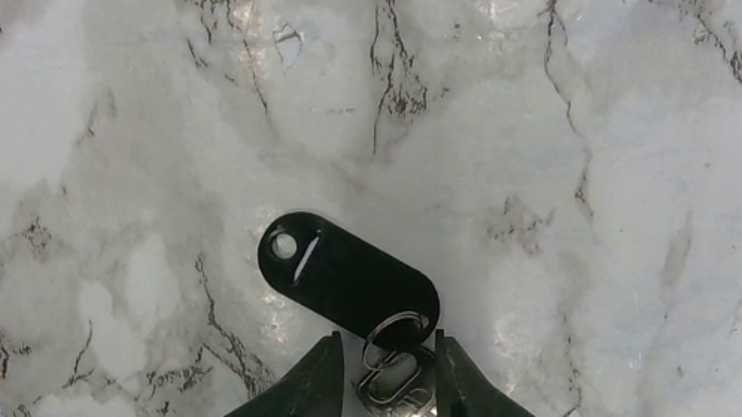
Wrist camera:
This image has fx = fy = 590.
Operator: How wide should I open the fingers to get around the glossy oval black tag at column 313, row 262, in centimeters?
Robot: 2.2 centimeters
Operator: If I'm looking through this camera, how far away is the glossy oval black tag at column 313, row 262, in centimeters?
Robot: 14.7 centimeters
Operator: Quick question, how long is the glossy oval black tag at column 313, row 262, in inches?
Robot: 1.9 inches
